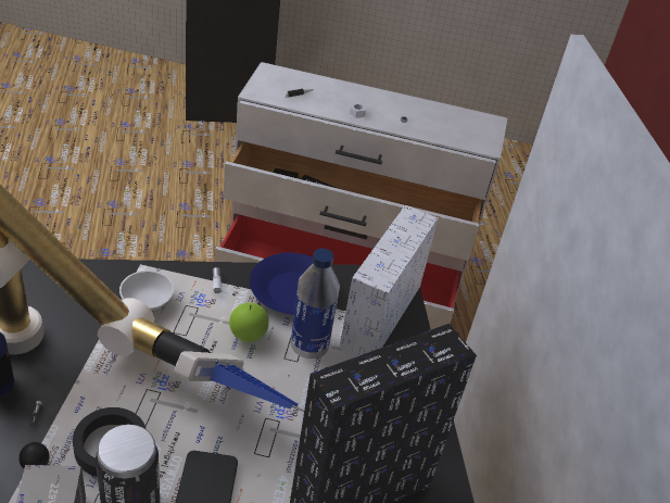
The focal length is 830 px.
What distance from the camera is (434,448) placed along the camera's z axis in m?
1.10

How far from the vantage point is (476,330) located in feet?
5.36

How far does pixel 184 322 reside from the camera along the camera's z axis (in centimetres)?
134.5

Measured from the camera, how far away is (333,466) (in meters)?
0.98

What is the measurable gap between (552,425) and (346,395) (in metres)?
0.49

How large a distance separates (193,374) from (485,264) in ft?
5.91

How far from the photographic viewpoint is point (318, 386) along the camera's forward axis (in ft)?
3.02

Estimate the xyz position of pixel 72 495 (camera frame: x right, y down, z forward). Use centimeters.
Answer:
(-32.4, 30.1, 100.7)

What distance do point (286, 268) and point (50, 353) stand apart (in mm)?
424

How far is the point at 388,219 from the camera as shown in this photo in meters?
2.16

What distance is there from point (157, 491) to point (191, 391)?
20.9 centimetres

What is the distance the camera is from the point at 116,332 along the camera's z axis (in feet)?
3.99

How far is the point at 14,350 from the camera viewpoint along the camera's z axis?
124.1cm

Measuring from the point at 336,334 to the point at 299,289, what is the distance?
155 millimetres

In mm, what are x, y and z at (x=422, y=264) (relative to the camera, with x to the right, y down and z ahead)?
(149, 22, 1411)

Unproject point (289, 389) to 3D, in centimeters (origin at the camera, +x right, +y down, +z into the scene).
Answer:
(-7.0, 21.2, 127.0)

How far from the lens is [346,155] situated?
214.7cm
